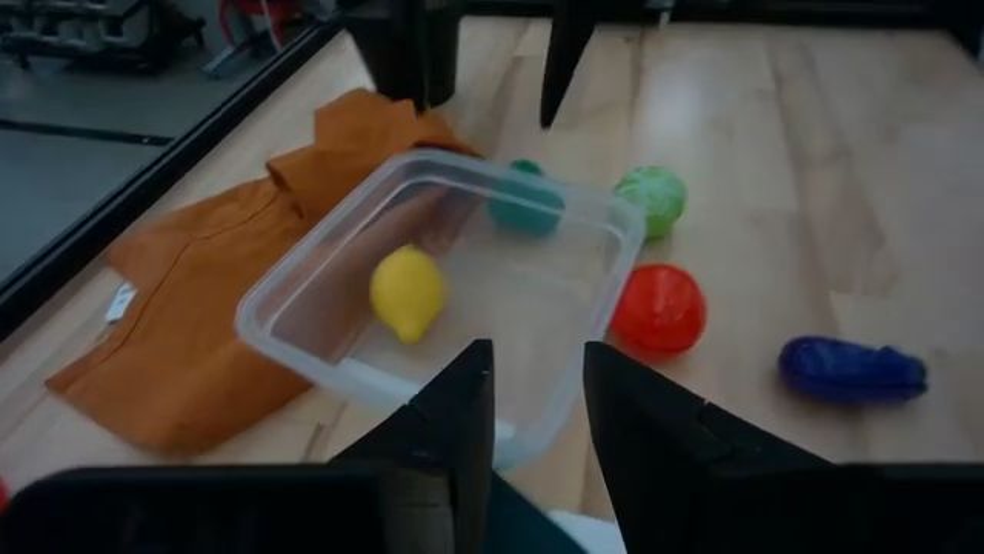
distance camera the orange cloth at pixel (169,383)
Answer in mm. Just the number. 289
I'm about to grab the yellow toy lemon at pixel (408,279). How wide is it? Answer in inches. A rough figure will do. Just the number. 2
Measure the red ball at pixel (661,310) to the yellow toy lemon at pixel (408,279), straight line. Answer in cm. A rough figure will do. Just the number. 14
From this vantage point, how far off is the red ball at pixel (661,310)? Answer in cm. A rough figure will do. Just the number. 27
